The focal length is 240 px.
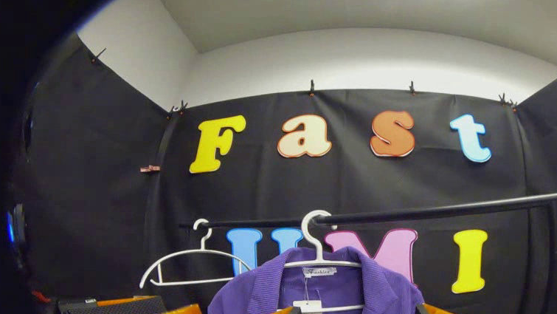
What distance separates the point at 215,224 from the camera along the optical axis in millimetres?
558

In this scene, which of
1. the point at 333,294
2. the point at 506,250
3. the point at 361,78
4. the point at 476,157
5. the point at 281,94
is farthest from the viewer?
the point at 361,78

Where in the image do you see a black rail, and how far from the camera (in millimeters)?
[444,209], 236 millimeters

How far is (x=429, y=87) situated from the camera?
3.488ft

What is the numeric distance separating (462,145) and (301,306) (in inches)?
38.78

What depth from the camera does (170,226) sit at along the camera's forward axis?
1000 millimetres

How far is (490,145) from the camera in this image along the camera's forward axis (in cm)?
78.1

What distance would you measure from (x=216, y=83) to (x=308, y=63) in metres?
0.776

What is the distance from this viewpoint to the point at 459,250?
0.600m

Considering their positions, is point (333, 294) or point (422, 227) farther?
point (422, 227)

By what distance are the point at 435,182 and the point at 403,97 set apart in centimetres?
51.0

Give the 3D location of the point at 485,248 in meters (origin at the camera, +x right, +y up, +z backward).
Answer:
(0.752, -0.368, -0.565)

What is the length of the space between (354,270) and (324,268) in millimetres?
52

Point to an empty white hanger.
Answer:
(193, 264)

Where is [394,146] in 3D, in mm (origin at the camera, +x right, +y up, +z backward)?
(469, 61, -894)

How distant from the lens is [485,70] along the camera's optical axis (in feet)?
4.331

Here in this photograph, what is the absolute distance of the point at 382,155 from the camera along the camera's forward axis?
88.8 centimetres

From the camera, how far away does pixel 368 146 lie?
92.6 cm

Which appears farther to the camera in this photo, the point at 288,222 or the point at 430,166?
the point at 430,166
